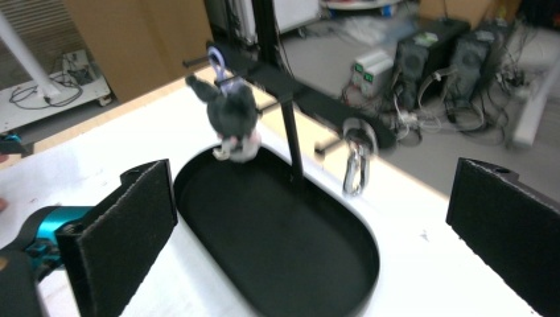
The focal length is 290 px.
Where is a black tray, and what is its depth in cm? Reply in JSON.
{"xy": [291, 246], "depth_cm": 33.9}
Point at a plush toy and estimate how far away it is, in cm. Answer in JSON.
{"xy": [231, 106], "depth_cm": 33.8}
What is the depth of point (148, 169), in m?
0.08
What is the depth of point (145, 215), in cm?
7.5
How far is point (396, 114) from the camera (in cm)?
151.4
